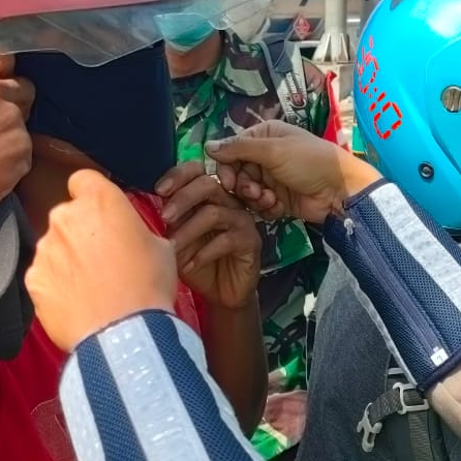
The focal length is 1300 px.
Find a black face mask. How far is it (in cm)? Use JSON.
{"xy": [108, 111], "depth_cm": 89.0}
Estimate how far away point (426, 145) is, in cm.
133.7
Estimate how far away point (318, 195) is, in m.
1.055
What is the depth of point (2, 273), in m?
0.752
